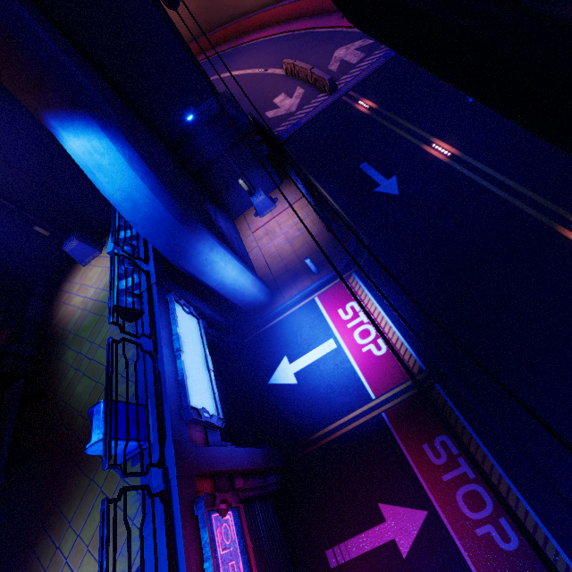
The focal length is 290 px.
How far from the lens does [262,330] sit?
12000mm

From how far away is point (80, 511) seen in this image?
6367 mm

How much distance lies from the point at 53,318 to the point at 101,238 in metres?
3.76

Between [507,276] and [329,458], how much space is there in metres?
7.77

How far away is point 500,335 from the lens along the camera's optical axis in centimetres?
814

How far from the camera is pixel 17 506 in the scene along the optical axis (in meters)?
7.35

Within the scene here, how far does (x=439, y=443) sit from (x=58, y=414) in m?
10.8

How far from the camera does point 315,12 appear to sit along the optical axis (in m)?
24.4

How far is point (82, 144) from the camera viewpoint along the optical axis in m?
7.53

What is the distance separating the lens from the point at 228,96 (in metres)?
14.4

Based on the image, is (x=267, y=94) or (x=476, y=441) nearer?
(x=476, y=441)

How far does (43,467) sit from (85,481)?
193 centimetres

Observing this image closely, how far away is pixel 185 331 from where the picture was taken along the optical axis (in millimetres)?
8016

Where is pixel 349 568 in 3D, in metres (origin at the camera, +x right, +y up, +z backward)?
(1.61, -7.24, -7.32)

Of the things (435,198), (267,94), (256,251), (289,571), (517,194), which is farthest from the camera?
(267,94)

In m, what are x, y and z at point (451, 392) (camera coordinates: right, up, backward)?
(4.66, -3.01, -8.05)

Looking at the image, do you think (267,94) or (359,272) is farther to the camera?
(267,94)

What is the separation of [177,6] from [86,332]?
9.51 meters

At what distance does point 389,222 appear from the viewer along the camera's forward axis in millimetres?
11625

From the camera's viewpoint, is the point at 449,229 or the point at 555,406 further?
the point at 449,229

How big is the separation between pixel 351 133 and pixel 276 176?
464 centimetres

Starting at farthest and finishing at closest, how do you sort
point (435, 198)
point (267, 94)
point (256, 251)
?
point (267, 94), point (256, 251), point (435, 198)

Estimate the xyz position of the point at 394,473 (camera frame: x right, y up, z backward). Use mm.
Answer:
(2960, -5105, -7797)
